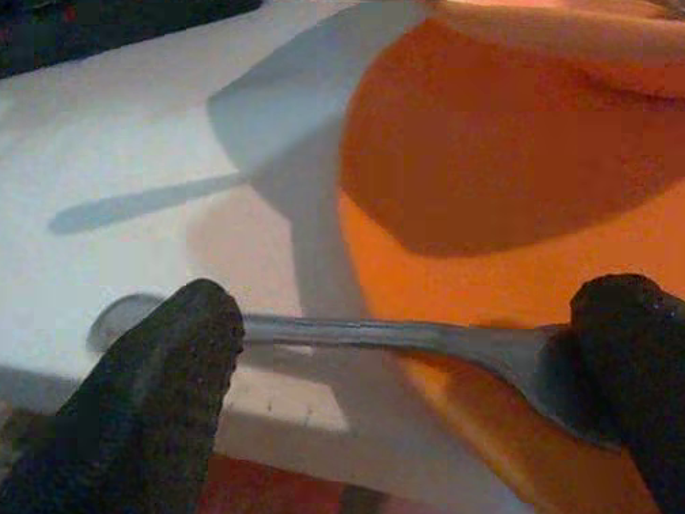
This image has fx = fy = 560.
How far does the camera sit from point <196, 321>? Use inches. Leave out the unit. 3.3
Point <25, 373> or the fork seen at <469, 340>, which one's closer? fork seen at <469, 340>
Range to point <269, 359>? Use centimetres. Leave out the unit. 14.5
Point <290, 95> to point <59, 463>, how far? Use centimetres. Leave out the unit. 20.4
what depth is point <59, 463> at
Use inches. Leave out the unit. 2.3
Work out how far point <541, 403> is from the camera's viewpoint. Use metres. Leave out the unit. 0.094
